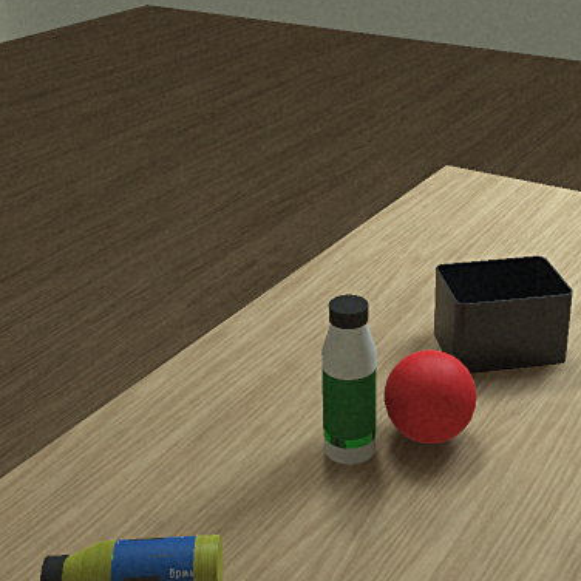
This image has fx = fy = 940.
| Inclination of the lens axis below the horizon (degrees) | 28 |
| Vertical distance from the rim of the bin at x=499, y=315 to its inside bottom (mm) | 71 |
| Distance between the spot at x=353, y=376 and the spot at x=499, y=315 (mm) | 188 |
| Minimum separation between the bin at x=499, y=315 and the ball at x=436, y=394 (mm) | 59 |
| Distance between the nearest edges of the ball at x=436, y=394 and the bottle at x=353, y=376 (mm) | 9 |
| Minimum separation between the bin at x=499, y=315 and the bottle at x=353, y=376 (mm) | 124 |
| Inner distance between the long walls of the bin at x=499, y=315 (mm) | 77 |
